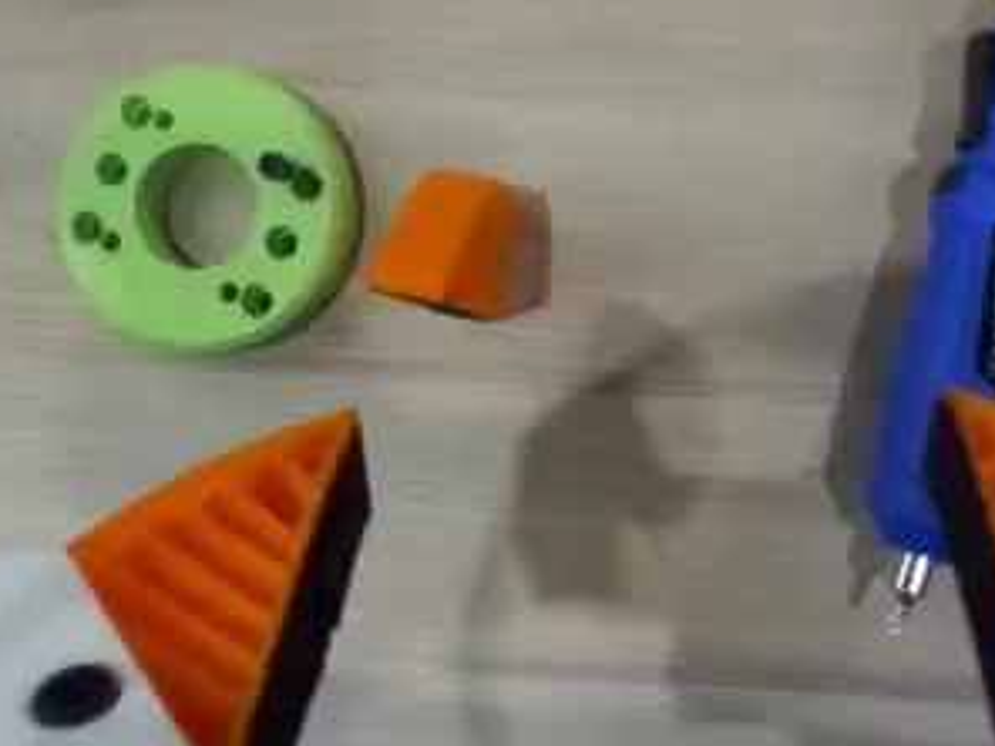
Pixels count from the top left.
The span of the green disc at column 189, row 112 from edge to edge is 9.2 cm.
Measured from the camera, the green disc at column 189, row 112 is 37.2 cm away.
